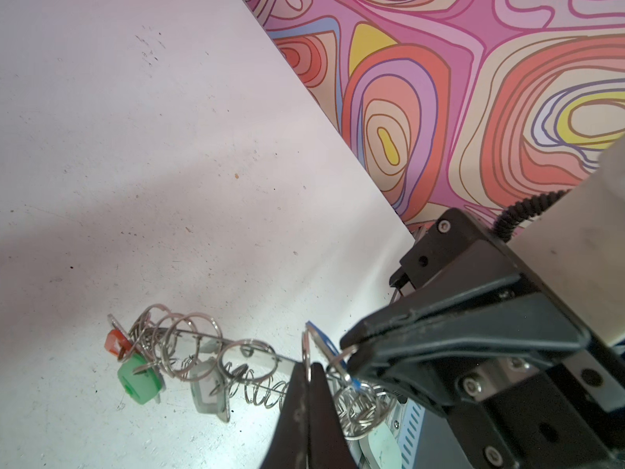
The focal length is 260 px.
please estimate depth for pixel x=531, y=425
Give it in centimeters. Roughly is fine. The distance between the lens and pixel x=531, y=425 is 11 centimeters.
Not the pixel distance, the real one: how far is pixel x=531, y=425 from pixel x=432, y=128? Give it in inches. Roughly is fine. The distance separating pixel x=531, y=425 and pixel x=432, y=128 is roughly 22 inches.
